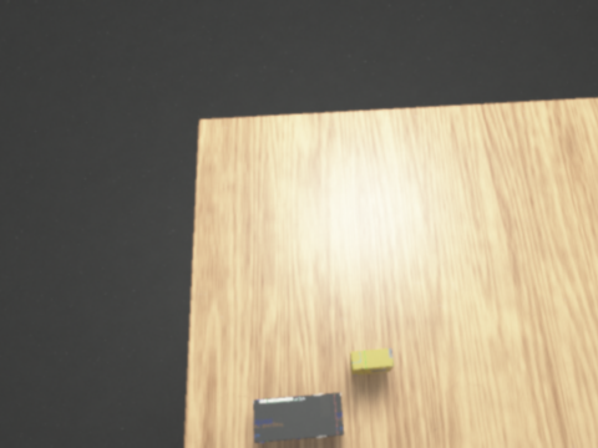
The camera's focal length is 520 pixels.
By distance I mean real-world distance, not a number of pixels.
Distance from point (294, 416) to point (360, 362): 8.5 cm
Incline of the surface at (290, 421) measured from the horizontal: 0 deg
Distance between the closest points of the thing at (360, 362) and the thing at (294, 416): 2.2 cm
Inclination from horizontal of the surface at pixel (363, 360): 0 deg
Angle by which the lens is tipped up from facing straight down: 22 deg
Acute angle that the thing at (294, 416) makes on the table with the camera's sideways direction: 4 deg
